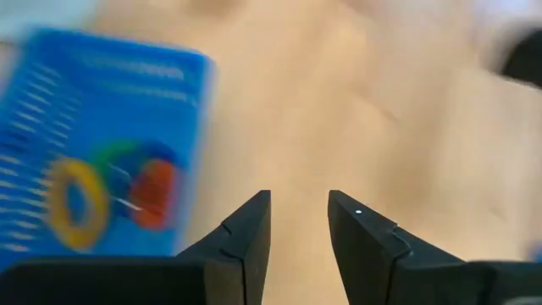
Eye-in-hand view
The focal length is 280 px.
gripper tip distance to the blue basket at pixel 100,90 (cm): 19.4
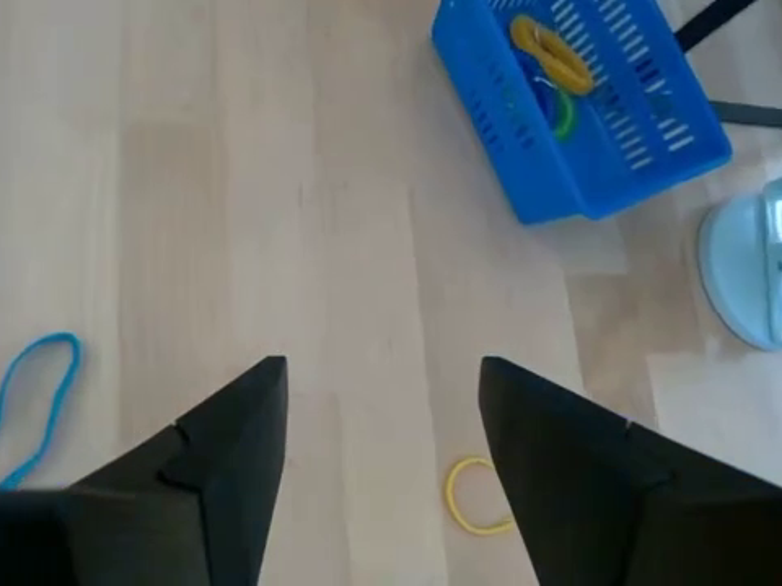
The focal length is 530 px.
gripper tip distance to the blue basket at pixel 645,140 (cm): 28.3
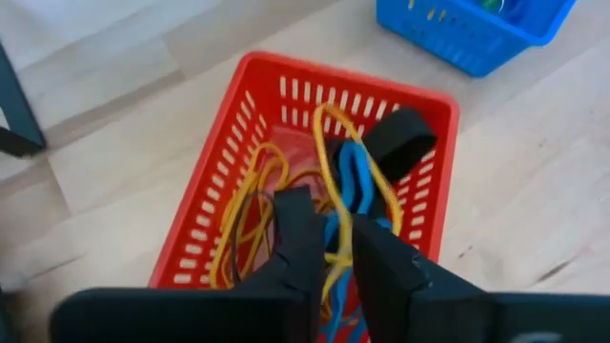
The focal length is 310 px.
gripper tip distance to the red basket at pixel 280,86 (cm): 10.0
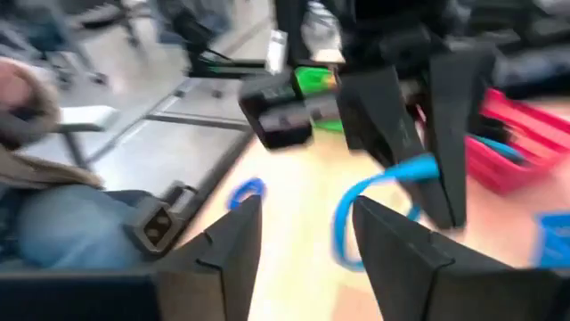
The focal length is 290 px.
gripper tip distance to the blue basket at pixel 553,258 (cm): 25.0
